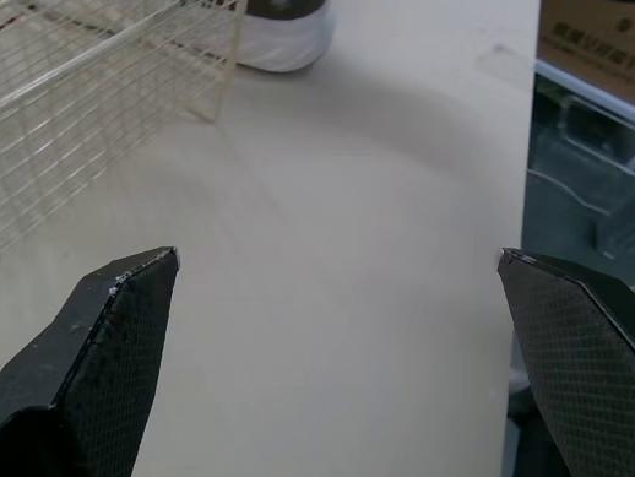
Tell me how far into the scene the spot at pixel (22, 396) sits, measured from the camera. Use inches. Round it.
About 2 inches.
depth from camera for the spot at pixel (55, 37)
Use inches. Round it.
I'd estimate 12 inches.
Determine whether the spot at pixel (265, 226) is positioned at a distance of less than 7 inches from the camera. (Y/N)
N
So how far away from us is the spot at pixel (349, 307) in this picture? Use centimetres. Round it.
Close to 26 centimetres.
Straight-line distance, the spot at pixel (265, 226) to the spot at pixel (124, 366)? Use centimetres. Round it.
About 21 centimetres, straight-line.
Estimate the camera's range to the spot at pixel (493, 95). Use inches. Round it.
17 inches, roughly.
